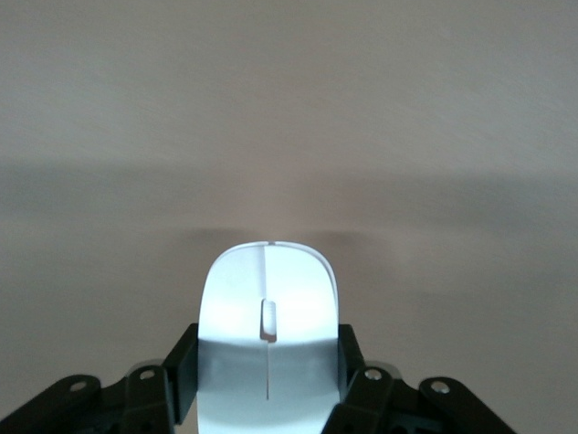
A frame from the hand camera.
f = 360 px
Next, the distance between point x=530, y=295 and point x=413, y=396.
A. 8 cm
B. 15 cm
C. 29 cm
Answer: B.
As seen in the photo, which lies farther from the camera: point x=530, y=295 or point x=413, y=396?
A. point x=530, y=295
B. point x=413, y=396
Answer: A.
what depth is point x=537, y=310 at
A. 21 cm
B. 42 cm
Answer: A.
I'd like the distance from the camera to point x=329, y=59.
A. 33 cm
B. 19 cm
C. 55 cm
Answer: B.
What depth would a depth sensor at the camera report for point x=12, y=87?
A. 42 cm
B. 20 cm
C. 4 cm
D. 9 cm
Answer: B.
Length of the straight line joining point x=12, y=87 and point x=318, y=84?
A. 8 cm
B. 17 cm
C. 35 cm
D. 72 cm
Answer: B.
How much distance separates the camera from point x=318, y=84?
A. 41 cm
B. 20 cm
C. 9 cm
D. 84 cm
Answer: B.
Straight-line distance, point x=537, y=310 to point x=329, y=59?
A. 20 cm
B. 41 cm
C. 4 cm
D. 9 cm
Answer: A.
